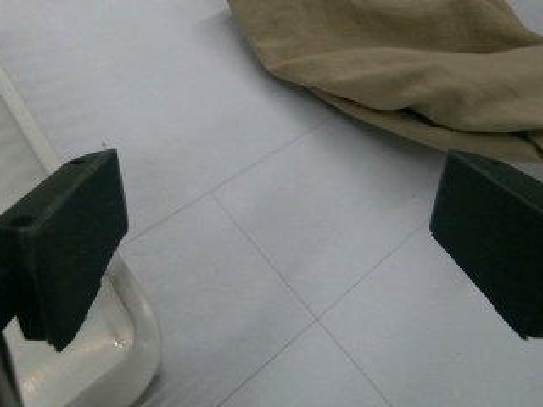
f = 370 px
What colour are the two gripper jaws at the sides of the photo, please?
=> Black
What's the depth to the spot at (411, 224), in cm?
=> about 22.2 centimetres
distance from camera to the tan cloth at (425, 70), in cm?
=> about 22.1 centimetres
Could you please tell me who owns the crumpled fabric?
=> Sorry, the photo can't tell me that.
Report the depth value at the spot at (146, 26). [cm]
=> about 28.4 centimetres
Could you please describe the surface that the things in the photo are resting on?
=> They are resting on a flat, pale grey surface crossed by thin straight lines.
Find the distance between the spot at (168, 72) and the camera. [cm]
=> about 26.1 centimetres
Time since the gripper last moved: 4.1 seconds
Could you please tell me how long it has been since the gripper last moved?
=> It has been 4.1 seconds since the gripper last moved.
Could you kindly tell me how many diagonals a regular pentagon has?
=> A regular pentagon has five diagonals.
